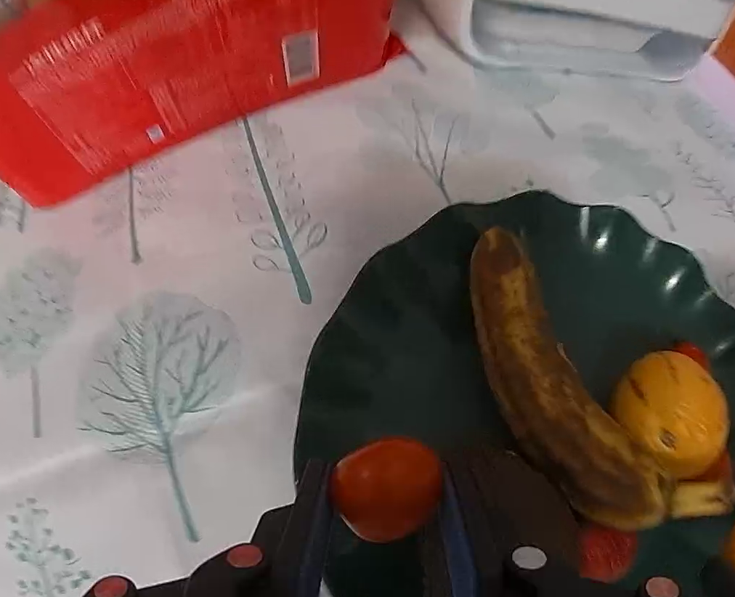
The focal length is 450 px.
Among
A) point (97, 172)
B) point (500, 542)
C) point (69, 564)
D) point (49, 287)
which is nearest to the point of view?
point (500, 542)

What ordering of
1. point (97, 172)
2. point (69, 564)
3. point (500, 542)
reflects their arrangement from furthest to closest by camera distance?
point (97, 172), point (69, 564), point (500, 542)

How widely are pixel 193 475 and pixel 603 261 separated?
0.227 m

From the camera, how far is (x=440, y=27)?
0.301 m

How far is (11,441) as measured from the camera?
188 millimetres

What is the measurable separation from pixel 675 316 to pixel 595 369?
2.35 inches

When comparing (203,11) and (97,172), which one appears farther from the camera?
(97,172)

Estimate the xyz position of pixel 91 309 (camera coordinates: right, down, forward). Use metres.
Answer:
(-0.158, 0.001, 0.221)

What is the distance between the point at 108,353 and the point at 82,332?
25 mm

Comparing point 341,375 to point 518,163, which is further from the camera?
point 518,163

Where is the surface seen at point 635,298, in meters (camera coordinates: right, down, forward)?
(0.139, -0.004, 0.203)

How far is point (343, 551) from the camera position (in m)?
0.149

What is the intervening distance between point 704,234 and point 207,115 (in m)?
0.334

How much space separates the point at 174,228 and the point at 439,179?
15.4 cm

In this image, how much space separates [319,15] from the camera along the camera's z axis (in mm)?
223

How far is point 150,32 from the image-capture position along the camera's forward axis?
0.593 ft

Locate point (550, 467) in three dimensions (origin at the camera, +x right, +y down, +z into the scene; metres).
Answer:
(0.067, 0.060, 0.145)

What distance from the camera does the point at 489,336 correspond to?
178 mm

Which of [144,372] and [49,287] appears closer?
[144,372]

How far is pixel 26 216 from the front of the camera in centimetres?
25.7

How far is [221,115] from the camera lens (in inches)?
10.45

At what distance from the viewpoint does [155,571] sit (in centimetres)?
16.2

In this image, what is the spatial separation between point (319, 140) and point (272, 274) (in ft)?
0.317
